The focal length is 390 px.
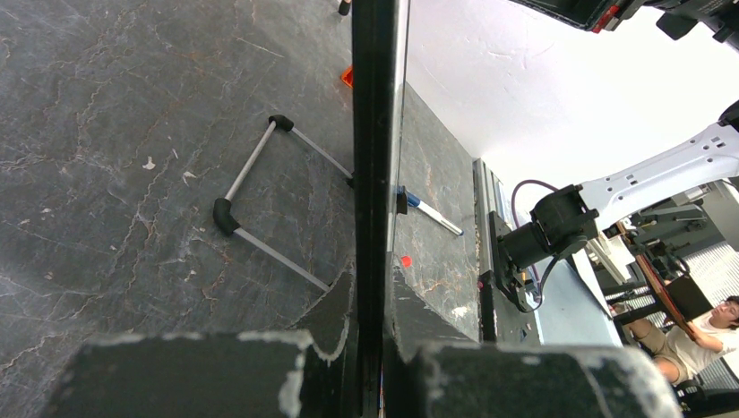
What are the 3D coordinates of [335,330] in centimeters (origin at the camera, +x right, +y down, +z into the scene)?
(-0.7, 2.5, 7.9)

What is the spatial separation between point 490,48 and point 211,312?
710 millimetres

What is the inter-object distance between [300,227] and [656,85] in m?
0.769

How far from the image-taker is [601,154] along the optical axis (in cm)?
81.8

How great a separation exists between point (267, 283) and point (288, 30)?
35.7cm

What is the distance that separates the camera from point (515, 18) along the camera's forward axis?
703mm

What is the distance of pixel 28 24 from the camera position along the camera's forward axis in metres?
0.234

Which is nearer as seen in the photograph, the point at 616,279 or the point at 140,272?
the point at 140,272

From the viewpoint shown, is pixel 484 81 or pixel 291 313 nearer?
pixel 291 313

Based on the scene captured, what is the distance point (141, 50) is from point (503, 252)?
0.525 meters

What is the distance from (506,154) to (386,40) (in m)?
0.864

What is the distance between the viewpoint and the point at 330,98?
0.473 meters

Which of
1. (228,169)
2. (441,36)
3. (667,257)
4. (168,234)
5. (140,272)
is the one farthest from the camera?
(667,257)

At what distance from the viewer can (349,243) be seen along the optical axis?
0.352 m

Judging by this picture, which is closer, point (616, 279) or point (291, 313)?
point (291, 313)

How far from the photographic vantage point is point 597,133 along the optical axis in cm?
79.5

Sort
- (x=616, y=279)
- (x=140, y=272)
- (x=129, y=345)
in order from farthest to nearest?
(x=616, y=279) > (x=140, y=272) > (x=129, y=345)

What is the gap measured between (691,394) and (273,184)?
117.27 inches

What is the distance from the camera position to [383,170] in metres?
0.064

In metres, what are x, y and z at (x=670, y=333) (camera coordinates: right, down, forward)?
(1.926, 0.797, 2.409)

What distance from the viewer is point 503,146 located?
0.845 metres

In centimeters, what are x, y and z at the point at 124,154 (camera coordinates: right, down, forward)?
(-14.7, -3.3, 23.4)

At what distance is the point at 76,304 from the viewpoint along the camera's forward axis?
177 mm
